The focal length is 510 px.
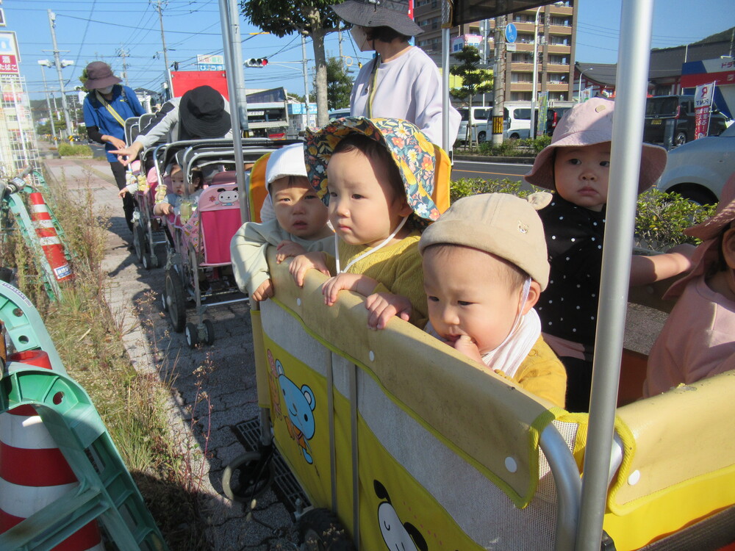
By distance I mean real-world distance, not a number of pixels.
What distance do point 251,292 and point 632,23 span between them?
176 centimetres

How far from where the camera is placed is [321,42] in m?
13.2

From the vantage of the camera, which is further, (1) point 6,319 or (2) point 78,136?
(2) point 78,136

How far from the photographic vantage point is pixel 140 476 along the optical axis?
7.89 ft

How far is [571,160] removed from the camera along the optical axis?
189 centimetres

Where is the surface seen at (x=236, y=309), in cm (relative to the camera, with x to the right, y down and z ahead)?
(-138, 36, 537)

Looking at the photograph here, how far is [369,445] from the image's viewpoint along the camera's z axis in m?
1.41

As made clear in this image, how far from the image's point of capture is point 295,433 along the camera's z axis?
6.86ft

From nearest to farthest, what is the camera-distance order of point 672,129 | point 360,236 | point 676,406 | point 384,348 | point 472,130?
1. point 676,406
2. point 384,348
3. point 360,236
4. point 672,129
5. point 472,130

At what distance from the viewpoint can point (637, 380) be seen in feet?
6.90

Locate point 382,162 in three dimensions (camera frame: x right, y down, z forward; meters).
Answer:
(0.05, -0.39, 1.77)

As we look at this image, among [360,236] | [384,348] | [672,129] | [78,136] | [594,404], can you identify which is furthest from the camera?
[78,136]

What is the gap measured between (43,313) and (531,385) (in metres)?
4.49

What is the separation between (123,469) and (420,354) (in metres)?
1.27

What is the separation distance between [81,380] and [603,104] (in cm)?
317

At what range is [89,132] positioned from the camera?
6871 millimetres

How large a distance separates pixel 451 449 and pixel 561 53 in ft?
190

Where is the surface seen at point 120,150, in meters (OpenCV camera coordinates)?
(-2.74, -1.39, 5.68)

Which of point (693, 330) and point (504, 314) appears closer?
point (504, 314)

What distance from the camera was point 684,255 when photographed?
6.46ft

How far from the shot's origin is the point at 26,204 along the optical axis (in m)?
5.43

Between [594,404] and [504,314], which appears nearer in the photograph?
[594,404]

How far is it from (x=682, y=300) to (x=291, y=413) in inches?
58.1
